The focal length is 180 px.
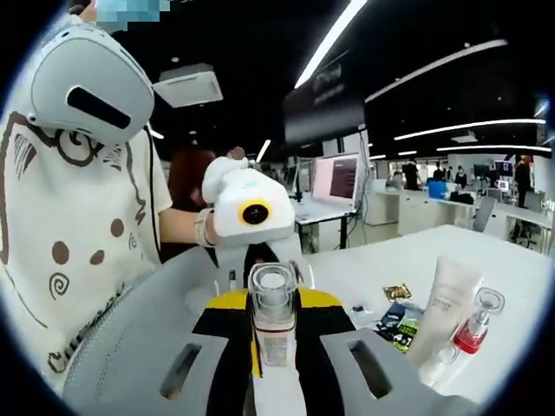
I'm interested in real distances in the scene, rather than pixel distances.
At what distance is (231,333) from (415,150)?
5.646m

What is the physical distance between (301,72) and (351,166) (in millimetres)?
2442

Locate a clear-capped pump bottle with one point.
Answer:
(271, 322)

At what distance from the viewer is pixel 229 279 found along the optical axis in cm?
15.9

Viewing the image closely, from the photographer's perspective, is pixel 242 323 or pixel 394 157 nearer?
pixel 242 323

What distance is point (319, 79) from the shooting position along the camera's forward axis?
679mm

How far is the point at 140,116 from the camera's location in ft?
0.424

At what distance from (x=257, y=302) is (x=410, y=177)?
463.6 cm

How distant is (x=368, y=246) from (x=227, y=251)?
63.9cm

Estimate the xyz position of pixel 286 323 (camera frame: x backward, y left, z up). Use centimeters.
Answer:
(-9.9, -0.8, -7.2)

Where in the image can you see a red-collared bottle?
(473, 334)

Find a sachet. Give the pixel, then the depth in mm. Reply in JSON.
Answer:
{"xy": [401, 325], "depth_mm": 225}

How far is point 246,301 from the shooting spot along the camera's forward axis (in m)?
0.094

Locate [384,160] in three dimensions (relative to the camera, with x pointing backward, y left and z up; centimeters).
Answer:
(-435.5, -309.1, 135.6)

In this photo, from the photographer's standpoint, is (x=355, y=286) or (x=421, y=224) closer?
(x=355, y=286)

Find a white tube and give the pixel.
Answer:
(442, 312)

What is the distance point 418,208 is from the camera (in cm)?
208.4

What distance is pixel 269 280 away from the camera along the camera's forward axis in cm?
10.7

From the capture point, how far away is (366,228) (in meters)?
3.225

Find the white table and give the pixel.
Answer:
[520, 269]

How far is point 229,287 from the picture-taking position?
153 millimetres

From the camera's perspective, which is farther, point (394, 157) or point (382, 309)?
point (394, 157)
